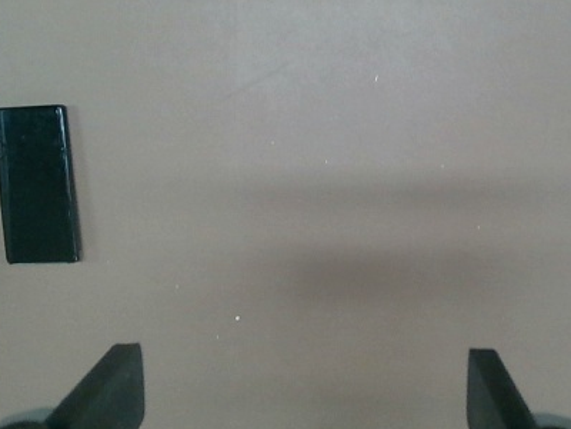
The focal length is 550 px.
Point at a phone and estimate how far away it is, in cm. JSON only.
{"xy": [32, 139], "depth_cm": 53.6}
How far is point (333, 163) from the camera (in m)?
0.54
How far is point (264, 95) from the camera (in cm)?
53.2
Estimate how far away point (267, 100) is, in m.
0.53
